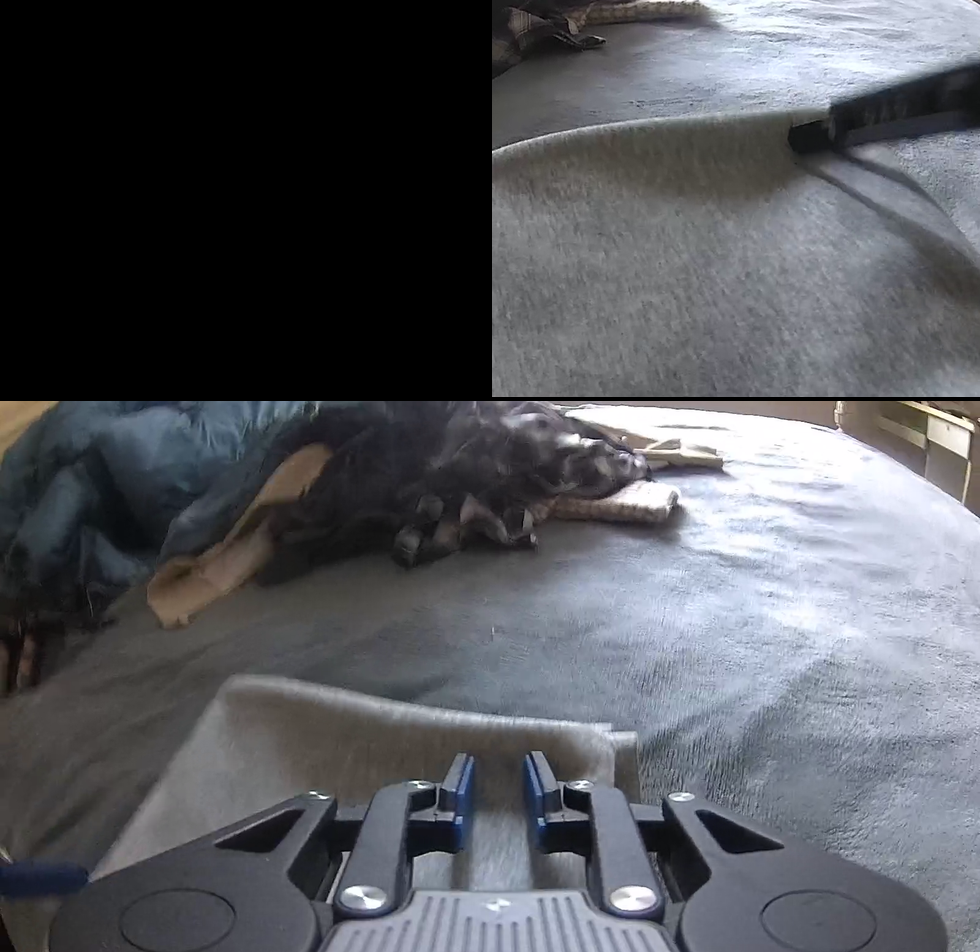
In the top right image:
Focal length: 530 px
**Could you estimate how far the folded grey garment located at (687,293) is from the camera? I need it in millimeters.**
190 millimeters

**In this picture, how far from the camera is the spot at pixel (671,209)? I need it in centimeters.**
22.3 centimeters

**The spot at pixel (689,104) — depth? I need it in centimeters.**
40.7 centimeters

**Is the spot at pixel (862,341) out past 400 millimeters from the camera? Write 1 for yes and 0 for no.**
0

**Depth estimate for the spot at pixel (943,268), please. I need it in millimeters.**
204 millimeters

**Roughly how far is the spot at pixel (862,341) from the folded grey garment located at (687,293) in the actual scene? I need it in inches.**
2.6 inches

